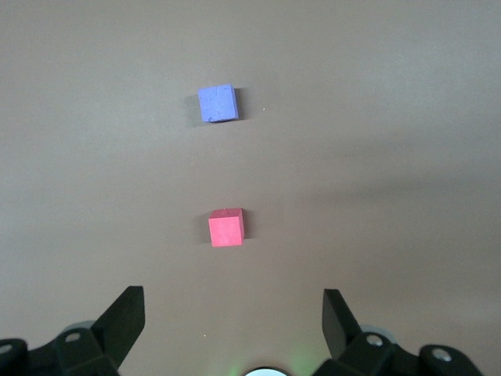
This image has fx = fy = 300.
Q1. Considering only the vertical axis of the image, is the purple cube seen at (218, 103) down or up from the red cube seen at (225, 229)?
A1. Up.

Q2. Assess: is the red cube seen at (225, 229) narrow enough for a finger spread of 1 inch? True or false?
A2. False.

